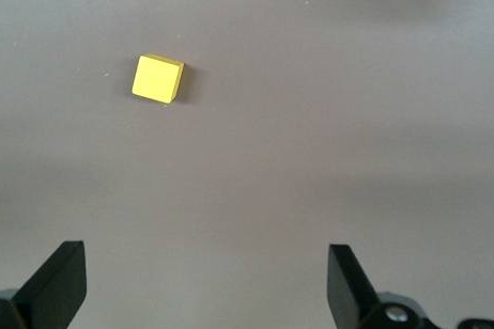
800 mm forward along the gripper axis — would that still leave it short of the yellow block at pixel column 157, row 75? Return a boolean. False
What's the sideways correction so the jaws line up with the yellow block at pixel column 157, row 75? Left: 8.5 cm
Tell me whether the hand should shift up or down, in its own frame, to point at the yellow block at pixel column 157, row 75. Up
